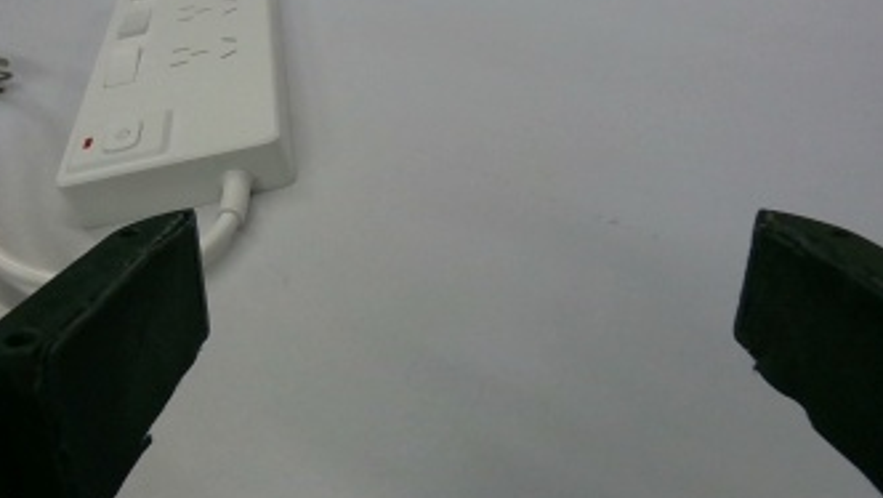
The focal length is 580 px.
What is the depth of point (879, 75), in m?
0.251
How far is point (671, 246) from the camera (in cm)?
19.6
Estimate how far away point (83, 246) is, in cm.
22.2
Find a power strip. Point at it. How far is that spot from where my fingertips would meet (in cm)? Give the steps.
Where the fingertips would meet: pixel (462, 225), depth ≈ 11.2 cm
Power strip: pixel (179, 121), depth ≈ 23.2 cm
Ahead = object depth - fingertip depth = 23.2 - 11.2 = 12.0 cm
Right of the fingertips ≈ -10.4 cm
Down from the fingertips ≈ -3.5 cm
Total distance = √(ahead² + right² + down²) = √(12.0² + (-10.4)² + (-3.5)²) = 16.3 cm
